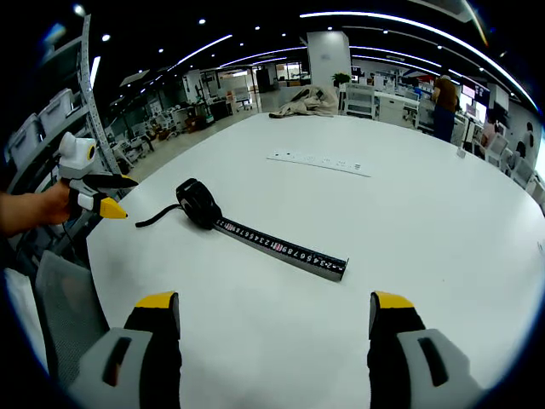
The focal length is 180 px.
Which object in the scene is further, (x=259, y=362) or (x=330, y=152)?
(x=330, y=152)

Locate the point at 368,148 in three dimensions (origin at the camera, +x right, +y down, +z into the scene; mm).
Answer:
(296, -199, 501)

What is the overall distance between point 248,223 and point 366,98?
2.960 metres

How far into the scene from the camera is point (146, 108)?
4015mm

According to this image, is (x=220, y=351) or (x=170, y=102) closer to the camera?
(x=220, y=351)

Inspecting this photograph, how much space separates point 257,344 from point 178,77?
705.5cm

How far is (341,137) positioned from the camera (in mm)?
579

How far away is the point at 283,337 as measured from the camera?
174 mm

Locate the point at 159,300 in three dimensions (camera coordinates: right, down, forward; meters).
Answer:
(-0.069, 0.053, 0.081)

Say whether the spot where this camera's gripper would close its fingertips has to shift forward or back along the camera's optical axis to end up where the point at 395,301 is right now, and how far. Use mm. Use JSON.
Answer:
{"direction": "back", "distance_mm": 44}

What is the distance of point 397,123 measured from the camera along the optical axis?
7.116ft

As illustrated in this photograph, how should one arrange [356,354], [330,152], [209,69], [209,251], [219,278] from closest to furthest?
[356,354]
[219,278]
[209,251]
[330,152]
[209,69]

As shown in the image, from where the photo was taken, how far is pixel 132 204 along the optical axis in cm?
45.6

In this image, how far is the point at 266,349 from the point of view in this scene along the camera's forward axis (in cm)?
16.4

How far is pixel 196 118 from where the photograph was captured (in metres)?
3.983

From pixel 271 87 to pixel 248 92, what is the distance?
0.921m

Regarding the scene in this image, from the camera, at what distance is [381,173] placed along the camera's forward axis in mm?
391

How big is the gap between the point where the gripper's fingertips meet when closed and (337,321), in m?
0.114

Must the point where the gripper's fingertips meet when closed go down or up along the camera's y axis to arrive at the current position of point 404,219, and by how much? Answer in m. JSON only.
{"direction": "up", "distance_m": 0.045}

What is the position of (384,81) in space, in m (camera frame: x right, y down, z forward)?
(3.093, -3.684, 3.440)

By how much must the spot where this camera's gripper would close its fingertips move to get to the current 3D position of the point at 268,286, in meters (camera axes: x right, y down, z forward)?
(-0.014, 0.041, 0.103)

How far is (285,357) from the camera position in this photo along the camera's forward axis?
0.508ft

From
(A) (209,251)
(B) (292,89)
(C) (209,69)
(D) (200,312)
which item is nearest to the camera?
(D) (200,312)

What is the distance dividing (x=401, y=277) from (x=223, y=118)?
529.9 cm

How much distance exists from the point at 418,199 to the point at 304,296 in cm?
32.3

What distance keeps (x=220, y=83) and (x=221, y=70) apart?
28.03 inches

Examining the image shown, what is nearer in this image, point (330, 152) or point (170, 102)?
point (330, 152)
